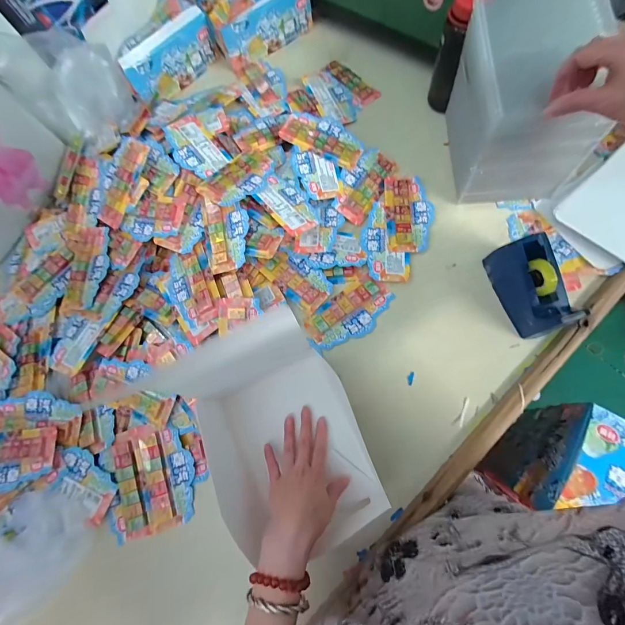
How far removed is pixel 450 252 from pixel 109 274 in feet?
1.865

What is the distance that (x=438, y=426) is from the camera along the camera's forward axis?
46.5 centimetres

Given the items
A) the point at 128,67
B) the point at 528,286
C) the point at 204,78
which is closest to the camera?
the point at 528,286

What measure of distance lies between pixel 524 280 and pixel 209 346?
1.490 ft

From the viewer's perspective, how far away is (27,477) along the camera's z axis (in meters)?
0.455

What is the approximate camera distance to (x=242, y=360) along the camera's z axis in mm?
481

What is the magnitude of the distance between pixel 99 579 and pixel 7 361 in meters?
0.357

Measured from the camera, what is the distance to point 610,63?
0.317 m

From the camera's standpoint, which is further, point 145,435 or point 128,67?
point 128,67

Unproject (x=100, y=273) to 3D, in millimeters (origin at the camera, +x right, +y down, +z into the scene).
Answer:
(-353, -65, 536)

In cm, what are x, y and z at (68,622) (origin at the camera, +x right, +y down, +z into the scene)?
(-32.9, 41.9, 43.5)

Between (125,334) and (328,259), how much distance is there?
0.351 m

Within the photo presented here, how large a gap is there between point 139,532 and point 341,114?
775 mm

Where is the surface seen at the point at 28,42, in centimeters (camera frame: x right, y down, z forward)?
(-52.5, -49.8, 59.4)

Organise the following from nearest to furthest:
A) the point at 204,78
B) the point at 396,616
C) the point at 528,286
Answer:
the point at 396,616 < the point at 528,286 < the point at 204,78

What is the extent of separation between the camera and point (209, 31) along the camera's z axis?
2.125ft

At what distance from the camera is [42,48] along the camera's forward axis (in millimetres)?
608

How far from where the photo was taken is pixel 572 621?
7.08 inches

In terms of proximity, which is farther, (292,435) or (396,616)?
(292,435)

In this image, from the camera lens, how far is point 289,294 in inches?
20.87

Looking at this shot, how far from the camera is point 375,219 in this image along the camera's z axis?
550mm

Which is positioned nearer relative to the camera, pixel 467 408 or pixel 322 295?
pixel 467 408

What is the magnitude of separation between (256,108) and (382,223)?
1.162 ft
